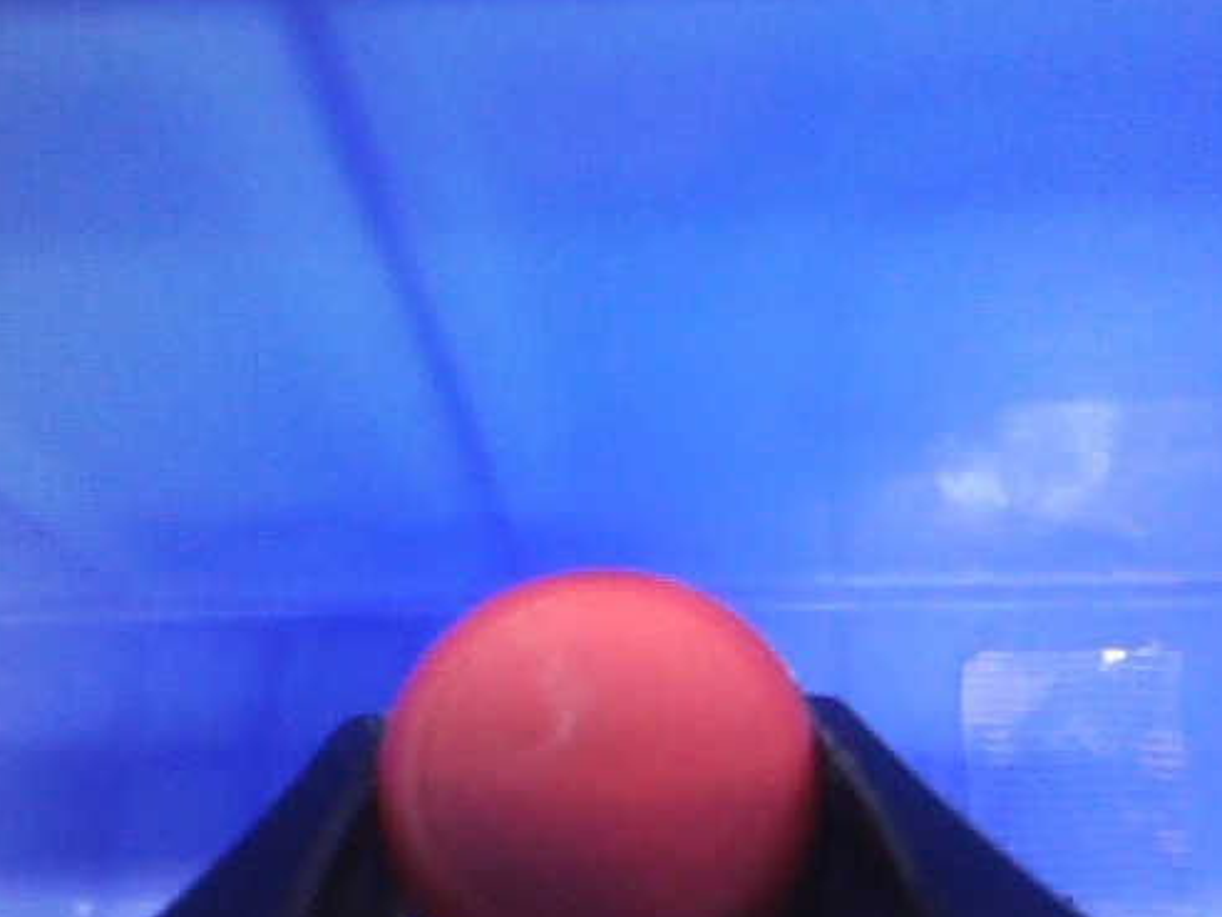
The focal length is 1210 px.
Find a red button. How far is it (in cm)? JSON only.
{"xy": [594, 764], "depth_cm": 9.4}
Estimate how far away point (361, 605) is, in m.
0.180
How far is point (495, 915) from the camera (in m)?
0.090
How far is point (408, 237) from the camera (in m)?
0.103
